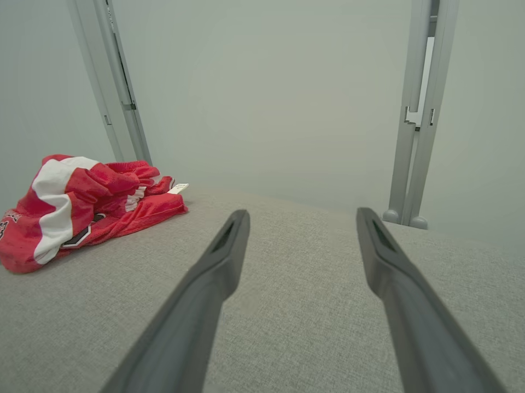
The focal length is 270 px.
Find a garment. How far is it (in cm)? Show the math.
Location: (92, 201)
Opposite edges: (43, 160), (77, 248)
Span in pixels = √((77 − 43)² + (248 − 160)²) = 94 px
Real span ≈ 12.4 cm
Depth = focal length × real span / span in pixels = 270 × 12.4 / 94 = 35.6 cm
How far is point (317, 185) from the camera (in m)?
0.790
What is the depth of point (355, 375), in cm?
20.3
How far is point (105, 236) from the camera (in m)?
0.385
